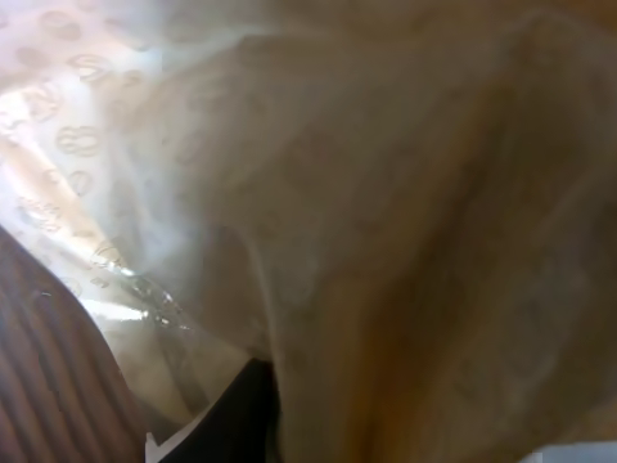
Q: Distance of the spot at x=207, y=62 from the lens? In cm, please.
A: roughly 12.0 centimetres
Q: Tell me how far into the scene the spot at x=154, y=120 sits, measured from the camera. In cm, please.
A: roughly 11.8 centimetres
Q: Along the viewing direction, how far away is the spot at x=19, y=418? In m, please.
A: roughly 0.200 metres
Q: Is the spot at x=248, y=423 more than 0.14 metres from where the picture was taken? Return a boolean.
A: false
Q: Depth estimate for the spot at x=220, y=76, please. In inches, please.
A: roughly 4.7 inches
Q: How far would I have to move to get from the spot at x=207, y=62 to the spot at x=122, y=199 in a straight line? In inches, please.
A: roughly 1.8 inches
